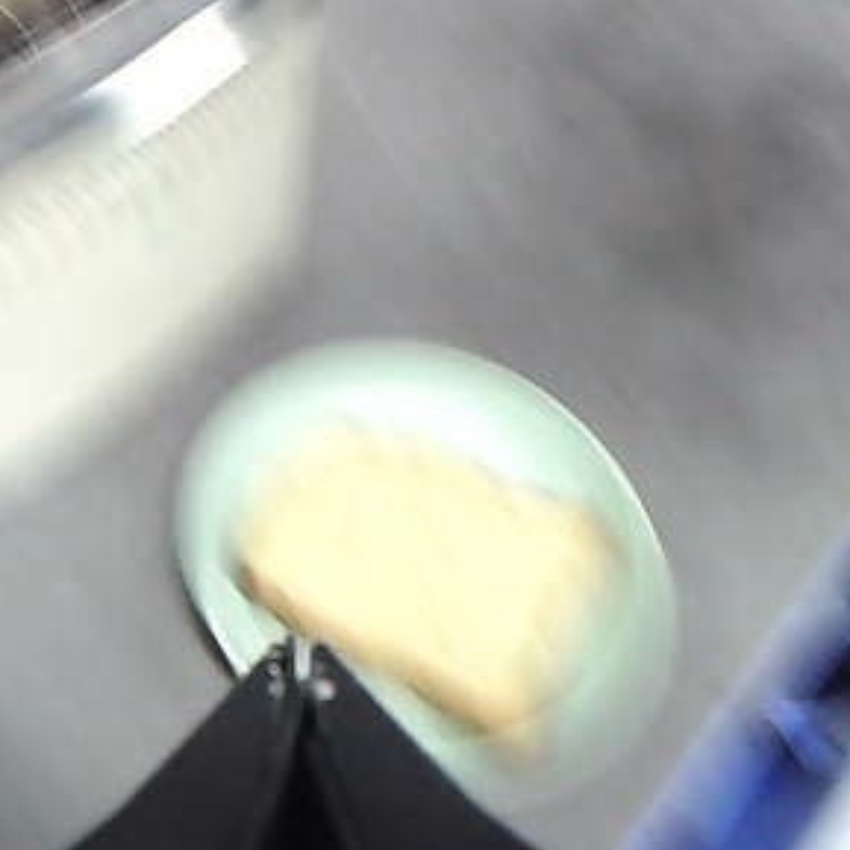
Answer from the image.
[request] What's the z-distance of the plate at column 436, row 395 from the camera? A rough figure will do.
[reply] approximately 63 cm
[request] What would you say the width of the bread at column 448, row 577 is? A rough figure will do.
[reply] approximately 14 cm
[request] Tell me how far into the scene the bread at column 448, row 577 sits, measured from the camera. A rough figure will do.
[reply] approximately 57 cm
